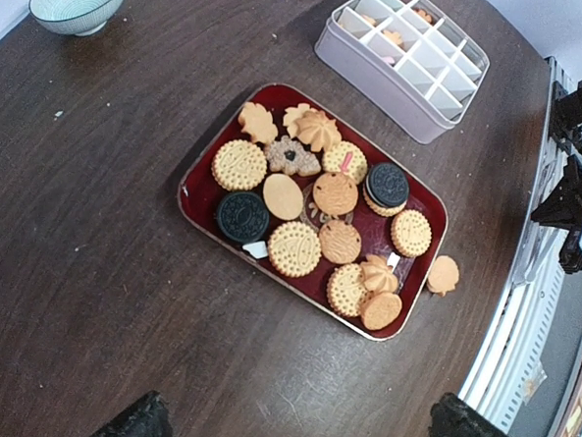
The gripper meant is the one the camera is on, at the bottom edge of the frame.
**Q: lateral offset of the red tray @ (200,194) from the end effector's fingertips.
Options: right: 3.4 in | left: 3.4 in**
left: 3.4 in

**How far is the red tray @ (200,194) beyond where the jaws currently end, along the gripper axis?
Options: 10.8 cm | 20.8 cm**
20.8 cm

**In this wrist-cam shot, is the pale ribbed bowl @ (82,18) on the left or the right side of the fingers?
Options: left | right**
left

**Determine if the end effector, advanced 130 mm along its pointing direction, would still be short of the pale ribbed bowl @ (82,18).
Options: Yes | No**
Yes

